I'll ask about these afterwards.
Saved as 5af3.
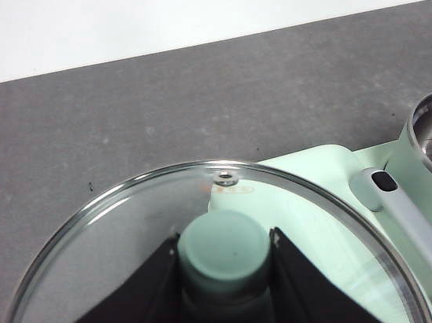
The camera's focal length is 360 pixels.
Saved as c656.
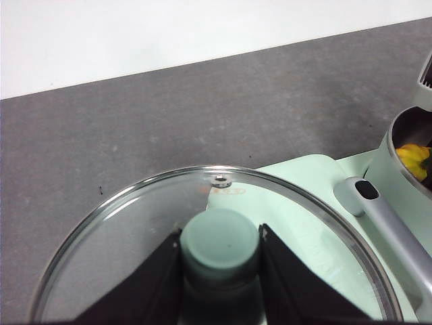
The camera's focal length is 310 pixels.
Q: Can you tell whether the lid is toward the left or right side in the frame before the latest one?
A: left
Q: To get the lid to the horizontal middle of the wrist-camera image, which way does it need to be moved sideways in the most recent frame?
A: right
